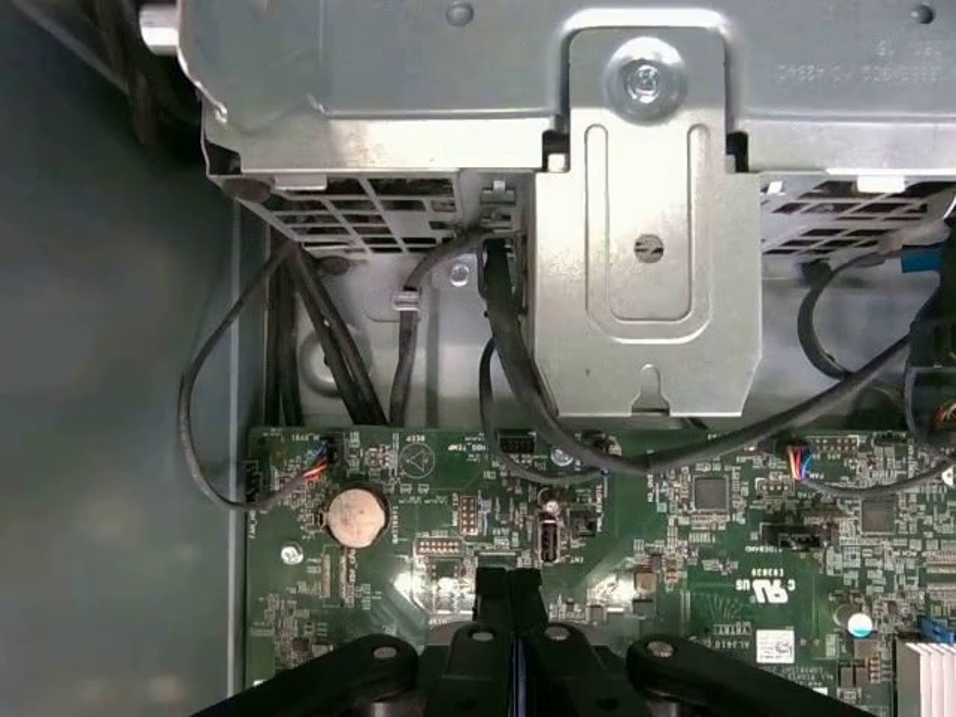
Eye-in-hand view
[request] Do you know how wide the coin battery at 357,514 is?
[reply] 2.0 cm
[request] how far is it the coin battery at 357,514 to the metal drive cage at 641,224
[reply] 13.3 cm
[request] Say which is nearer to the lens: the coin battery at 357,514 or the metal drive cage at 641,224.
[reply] the metal drive cage
